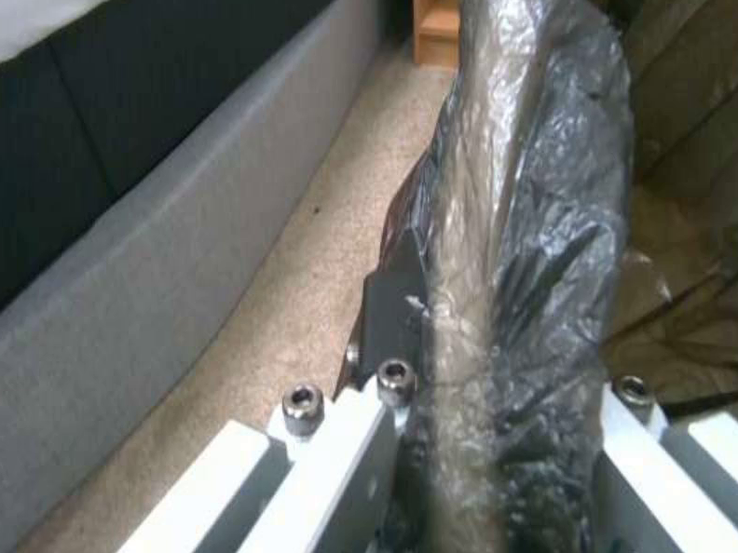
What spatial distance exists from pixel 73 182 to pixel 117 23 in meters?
0.112

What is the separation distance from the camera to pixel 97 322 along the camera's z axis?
16.54 inches

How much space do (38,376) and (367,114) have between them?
1.993 ft

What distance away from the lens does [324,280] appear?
0.585 metres

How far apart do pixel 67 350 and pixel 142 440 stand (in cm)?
11.8

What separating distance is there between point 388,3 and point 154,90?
0.628 metres

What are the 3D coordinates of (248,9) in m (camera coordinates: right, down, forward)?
(-0.144, -0.240, 0.531)

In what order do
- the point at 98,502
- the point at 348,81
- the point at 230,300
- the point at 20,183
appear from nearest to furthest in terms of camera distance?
the point at 20,183
the point at 98,502
the point at 230,300
the point at 348,81

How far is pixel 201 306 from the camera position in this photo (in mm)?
527

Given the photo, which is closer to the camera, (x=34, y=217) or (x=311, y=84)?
(x=34, y=217)

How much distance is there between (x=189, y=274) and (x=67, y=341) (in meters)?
0.130

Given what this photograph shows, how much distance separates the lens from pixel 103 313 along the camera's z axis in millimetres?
423

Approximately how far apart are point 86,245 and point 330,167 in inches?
16.18

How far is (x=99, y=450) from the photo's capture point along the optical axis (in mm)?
458

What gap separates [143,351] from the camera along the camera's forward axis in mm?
471

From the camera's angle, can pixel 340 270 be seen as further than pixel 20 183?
Yes

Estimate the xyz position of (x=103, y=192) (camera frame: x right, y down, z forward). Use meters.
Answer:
(-0.247, -0.059, 0.416)

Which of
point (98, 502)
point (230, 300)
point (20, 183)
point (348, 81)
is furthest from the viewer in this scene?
point (348, 81)

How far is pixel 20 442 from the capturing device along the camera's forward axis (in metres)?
0.391

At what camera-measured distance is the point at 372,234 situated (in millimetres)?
639

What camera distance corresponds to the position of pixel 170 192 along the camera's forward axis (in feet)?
1.510

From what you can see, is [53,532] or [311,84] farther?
[311,84]

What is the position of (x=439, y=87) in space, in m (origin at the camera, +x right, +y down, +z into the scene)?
(0.139, -0.278, 0.875)
